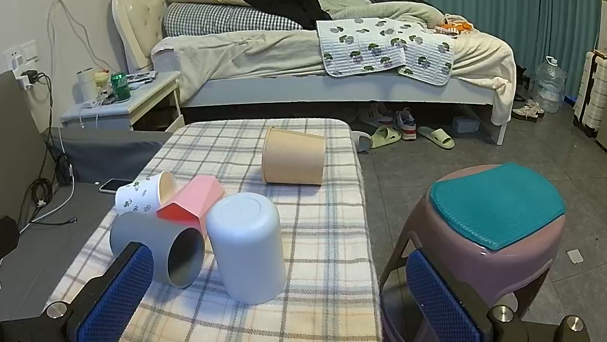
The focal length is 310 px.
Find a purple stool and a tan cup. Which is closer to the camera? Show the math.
Purple stool: at (515, 269), depth ≈ 35.2 cm
Tan cup: at (293, 157), depth ≈ 42.8 cm
Comparison: 35.2 < 42.8
Closer to the camera: purple stool
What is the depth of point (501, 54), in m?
1.195
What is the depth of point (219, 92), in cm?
148.9
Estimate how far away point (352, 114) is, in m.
1.692
